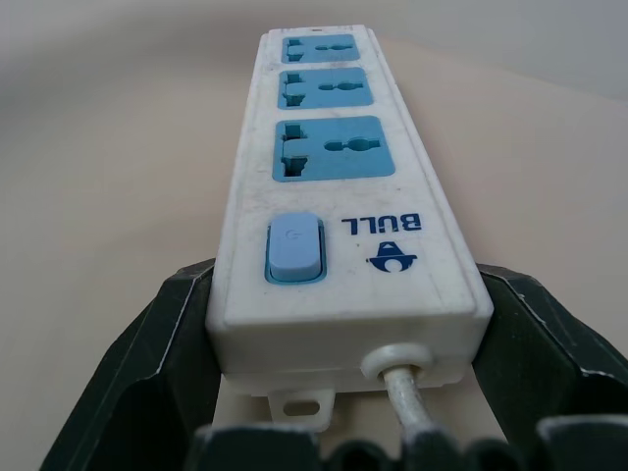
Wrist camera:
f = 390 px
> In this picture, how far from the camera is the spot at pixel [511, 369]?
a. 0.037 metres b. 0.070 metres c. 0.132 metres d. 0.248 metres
b
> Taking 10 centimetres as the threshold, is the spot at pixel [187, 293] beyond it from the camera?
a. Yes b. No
b
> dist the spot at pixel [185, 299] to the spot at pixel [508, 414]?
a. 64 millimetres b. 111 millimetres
a
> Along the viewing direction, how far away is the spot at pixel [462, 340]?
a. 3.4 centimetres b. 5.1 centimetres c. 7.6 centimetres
c
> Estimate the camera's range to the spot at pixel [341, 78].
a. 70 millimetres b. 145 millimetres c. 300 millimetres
b
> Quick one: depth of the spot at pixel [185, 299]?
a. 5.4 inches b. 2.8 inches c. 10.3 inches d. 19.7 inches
b
